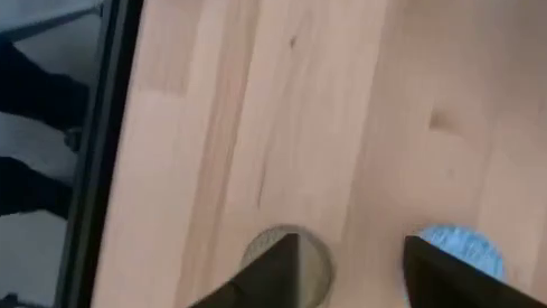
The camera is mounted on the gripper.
Prompt: Left of the end effector or right of it, where's the olive holder @ (316, 270)?
Response: Left for the olive holder @ (316, 270).

Prompt: In the wrist image, what vertical offset does the olive holder @ (316, 270) have from the end effector's pointing axis? Roughly is fine.
Response: Looks like 4 inches down.

